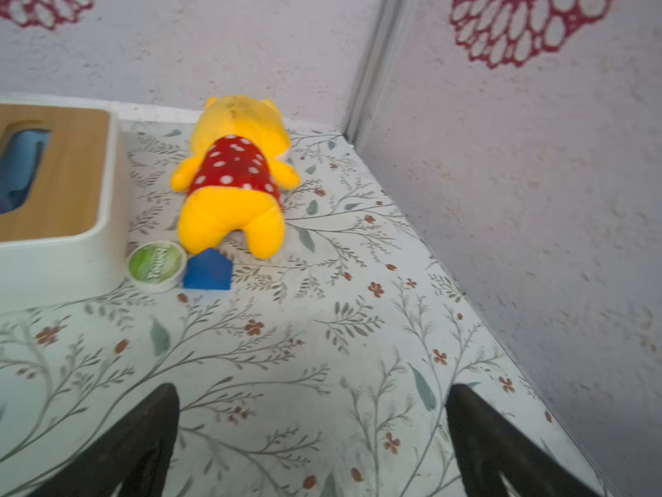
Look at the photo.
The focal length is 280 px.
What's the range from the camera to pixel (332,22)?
44.3 cm
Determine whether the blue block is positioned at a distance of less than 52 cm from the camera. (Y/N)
Y
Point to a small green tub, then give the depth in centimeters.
(157,261), 23.0 cm
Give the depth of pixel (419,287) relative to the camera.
31.4 cm
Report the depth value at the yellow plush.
23.6 cm
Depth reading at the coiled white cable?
The camera can't see the coiled white cable from here.
